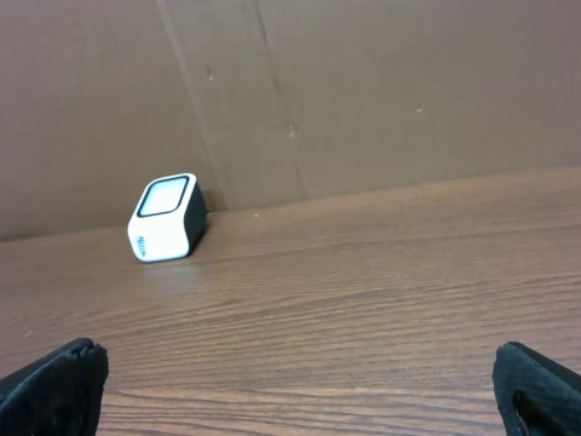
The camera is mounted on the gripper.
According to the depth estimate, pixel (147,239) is 0.569 m from the camera.
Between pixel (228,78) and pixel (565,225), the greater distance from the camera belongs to pixel (228,78).
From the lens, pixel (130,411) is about 0.341 m away.
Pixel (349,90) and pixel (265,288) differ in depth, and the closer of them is pixel (265,288).
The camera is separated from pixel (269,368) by 0.343 m.
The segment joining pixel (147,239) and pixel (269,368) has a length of 0.310 m.
